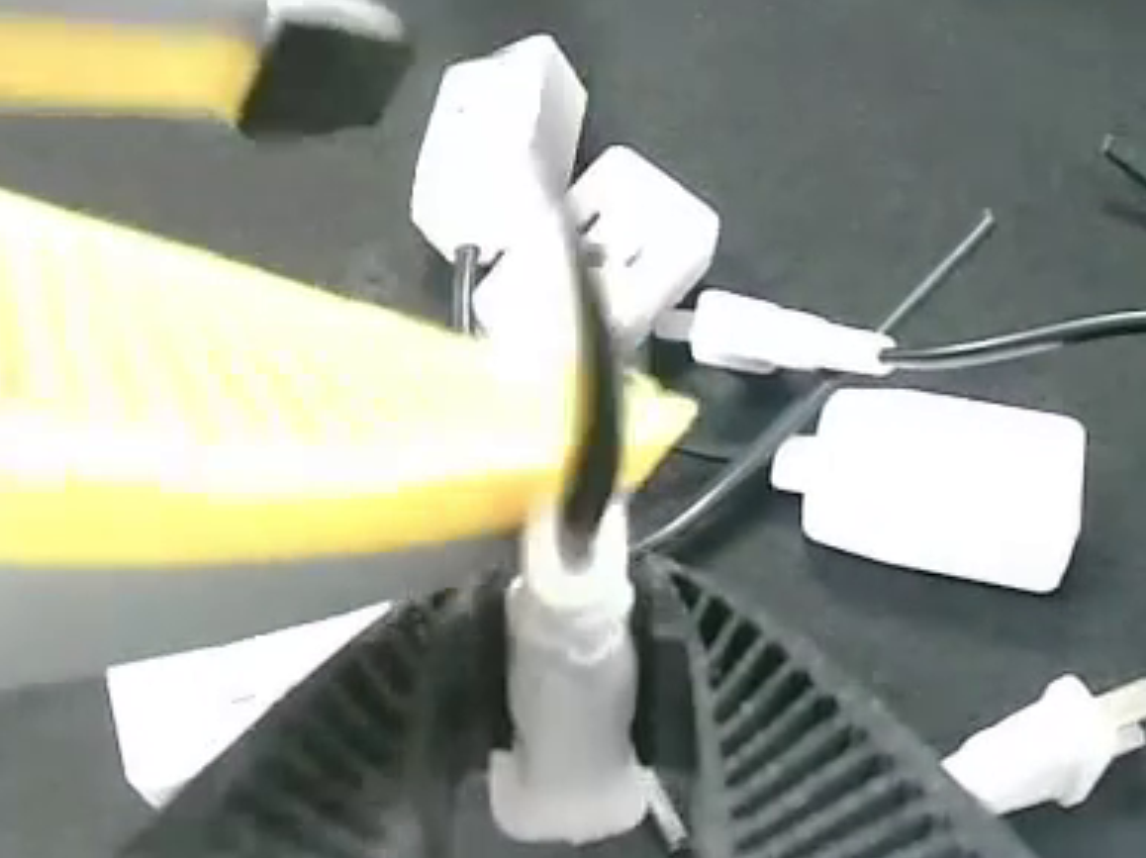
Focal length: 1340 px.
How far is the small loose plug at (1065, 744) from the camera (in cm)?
21.7
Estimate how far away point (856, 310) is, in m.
0.291
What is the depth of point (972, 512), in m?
0.238
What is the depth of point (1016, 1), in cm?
35.0
